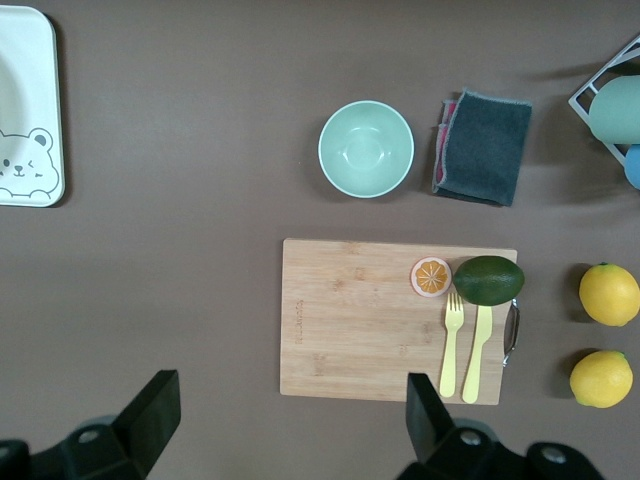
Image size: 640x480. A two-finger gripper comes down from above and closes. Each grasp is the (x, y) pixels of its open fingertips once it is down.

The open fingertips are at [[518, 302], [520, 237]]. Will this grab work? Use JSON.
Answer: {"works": false, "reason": "slips"}

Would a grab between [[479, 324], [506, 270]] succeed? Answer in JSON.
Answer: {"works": false, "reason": "finger_hits_object"}

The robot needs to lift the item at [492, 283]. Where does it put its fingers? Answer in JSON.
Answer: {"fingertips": [[484, 247], [485, 308]]}

